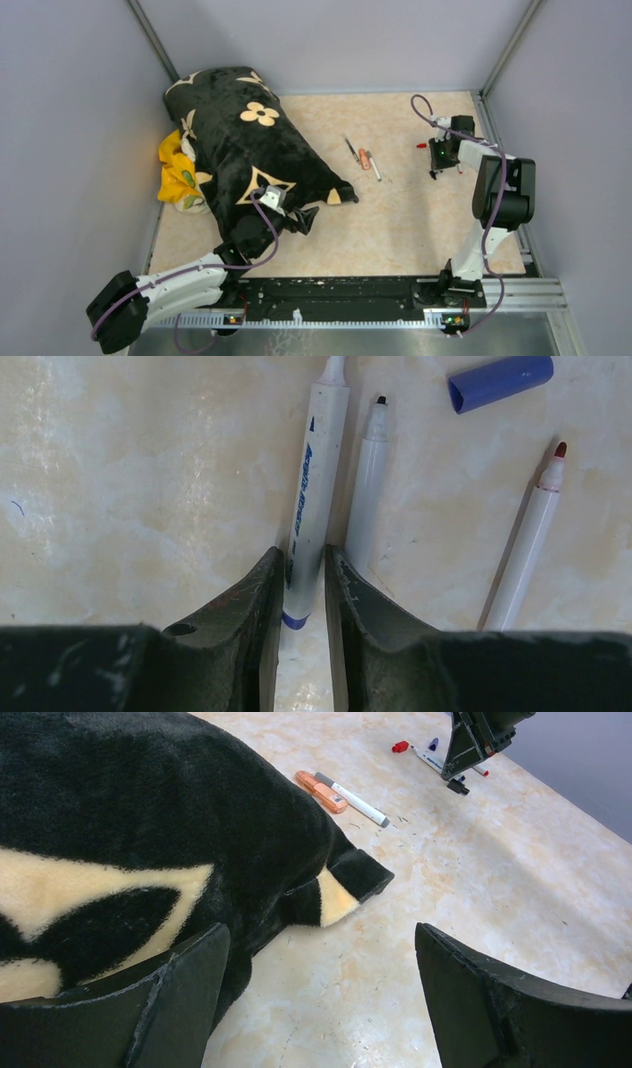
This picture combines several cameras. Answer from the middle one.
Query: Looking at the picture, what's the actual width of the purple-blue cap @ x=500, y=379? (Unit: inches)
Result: 0.5 inches
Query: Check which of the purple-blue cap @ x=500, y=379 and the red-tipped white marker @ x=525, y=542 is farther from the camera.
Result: The red-tipped white marker
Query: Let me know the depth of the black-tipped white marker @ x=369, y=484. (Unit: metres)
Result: 0.138 metres
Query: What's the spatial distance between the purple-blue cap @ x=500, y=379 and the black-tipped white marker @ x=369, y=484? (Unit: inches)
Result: 2.1 inches
